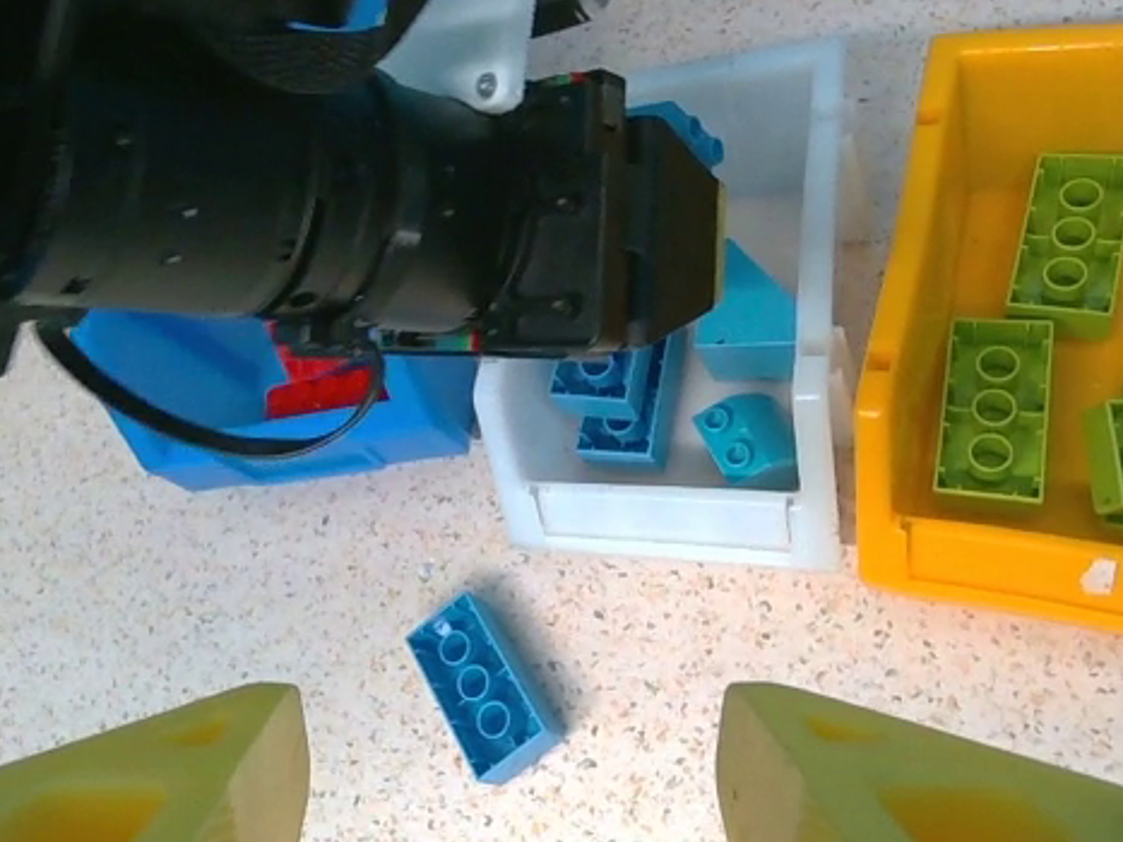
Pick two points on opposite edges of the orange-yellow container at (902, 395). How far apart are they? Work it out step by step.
True span ≈ 18.3 cm
Opposite edges: (1059, 27), (1059, 619)
Span in the image = 619 - 27 = 592 px
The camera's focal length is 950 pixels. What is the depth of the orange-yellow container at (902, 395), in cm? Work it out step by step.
Depth = focal length · true span / span in the image = 950 · 18.3 / 592 = 29.4 cm
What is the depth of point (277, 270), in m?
0.17
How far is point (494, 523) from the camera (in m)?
0.40
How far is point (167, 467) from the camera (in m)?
0.42
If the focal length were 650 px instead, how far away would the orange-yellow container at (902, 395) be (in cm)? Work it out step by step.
Depth = focal length · true span / span in the image = 650 · 18.3 / 592 = 20.1 cm
